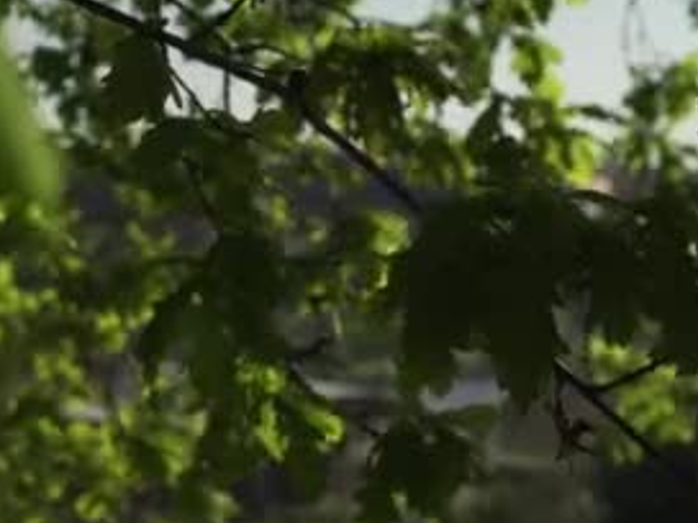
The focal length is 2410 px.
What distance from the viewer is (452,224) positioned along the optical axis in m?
2.27

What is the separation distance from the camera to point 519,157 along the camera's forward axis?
3003 millimetres

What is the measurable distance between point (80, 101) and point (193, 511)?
1632 millimetres

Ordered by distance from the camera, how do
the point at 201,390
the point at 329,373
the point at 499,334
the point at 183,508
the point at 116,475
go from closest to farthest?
the point at 499,334
the point at 201,390
the point at 329,373
the point at 183,508
the point at 116,475

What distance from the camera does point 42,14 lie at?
6384mm

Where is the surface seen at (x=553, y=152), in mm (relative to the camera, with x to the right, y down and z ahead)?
(451, -242, 5400)

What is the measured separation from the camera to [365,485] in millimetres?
2793

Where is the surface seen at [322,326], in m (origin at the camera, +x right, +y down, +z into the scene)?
(-0.04, 0.11, 3.93)

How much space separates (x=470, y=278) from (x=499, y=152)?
79cm

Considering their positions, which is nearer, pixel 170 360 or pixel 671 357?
pixel 671 357

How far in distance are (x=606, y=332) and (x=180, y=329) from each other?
53 centimetres

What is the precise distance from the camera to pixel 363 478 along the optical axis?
2842mm

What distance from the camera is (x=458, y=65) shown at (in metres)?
3.68

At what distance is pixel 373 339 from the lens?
368cm

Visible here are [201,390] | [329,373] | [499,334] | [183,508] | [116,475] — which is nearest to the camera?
[499,334]

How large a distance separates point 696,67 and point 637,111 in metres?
0.34

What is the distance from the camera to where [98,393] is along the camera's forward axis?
6.87 metres

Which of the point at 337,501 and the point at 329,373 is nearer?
the point at 329,373

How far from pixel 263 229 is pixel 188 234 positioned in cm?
469

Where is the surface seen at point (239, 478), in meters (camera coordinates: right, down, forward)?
(-0.14, 0.28, 3.15)

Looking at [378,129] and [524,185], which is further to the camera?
[378,129]

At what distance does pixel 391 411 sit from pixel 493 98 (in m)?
1.83

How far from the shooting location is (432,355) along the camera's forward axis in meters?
2.24
